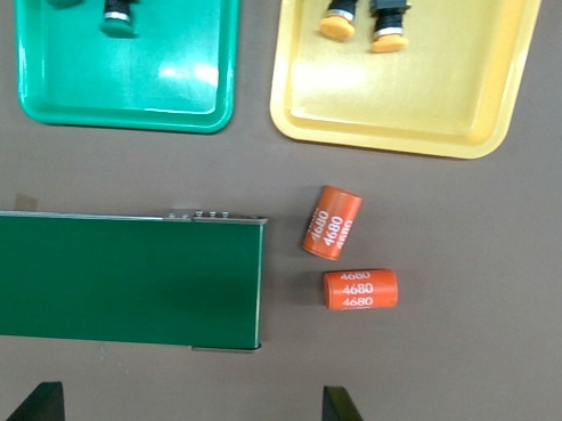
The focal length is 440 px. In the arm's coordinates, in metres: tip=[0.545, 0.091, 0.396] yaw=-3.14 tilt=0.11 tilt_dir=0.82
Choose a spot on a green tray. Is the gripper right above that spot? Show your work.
Green tray: pixel (163, 79)
Spot straight below the gripper: (235, 231)
Gap right in the image ≈ -0.088 m
Gap up in the image ≈ 0.172 m
Image right, in the arm's axes = (cos(yaw), sin(yaw)) = (cos(-3.14), sin(-3.14)) = (-1.000, -0.002)
Image up, in the arm's axes = (-sin(yaw), cos(yaw)) = (0.002, -1.000)
Move = gap right × image right + gap up × image up = -0.088 × (-1.000, -0.002) + 0.172 × (0.002, -1.000) = (0.088, -0.172) m
Target = tip + move = (0.545, 0.091) + (0.088, -0.172) = (0.633, -0.081) m
Distance to move = √(0.088² + (-0.172)²) = 0.193 m
Lined up (within 0.02 m)? 0.193 ≥ 0.02, so no
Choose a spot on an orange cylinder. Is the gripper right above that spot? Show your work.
Orange cylinder: pixel (333, 217)
Spot straight below the gripper: (235, 231)
Gap right in the image ≈ 0.113 m
Gap up in the image ≈ 0.010 m
Image right, in the arm's axes = (cos(yaw), sin(yaw)) = (cos(-3.14), sin(-3.14)) = (-1.000, -0.002)
Image up, in the arm's axes = (-sin(yaw), cos(yaw)) = (0.002, -1.000)
Move = gap right × image right + gap up × image up = 0.113 × (-1.000, -0.002) + 0.010 × (0.002, -1.000) = (-0.113, -0.010) m
Target = tip + move = (0.545, 0.091) + (-0.113, -0.010) = (0.432, 0.081) m
Distance to move = √((-0.113)² + (-0.010)²) = 0.113 m
Lined up (within 0.02 m)? 0.113 ≥ 0.02, so no
